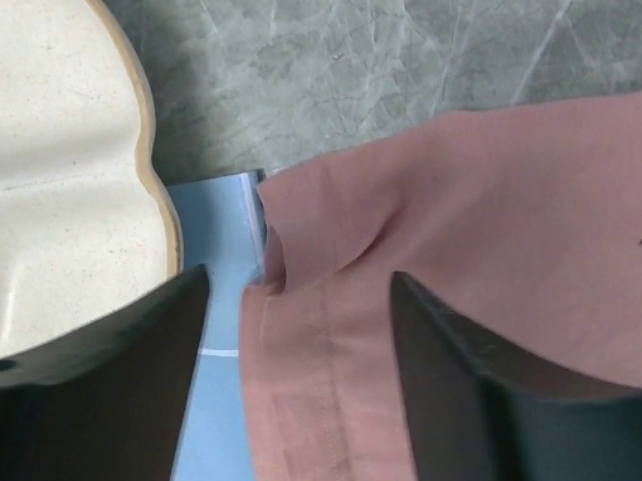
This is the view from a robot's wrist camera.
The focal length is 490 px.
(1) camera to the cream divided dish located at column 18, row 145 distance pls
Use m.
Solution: ~0.196 m.
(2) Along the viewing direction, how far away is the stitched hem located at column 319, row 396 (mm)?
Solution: ~207 mm.
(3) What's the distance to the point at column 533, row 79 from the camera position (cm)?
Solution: ~16.9 cm.
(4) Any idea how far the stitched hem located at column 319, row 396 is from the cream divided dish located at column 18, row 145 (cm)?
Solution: ~16.0 cm.
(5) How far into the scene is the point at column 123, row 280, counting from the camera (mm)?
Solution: ~203 mm.
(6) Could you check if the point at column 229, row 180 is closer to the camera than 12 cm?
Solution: Nope.
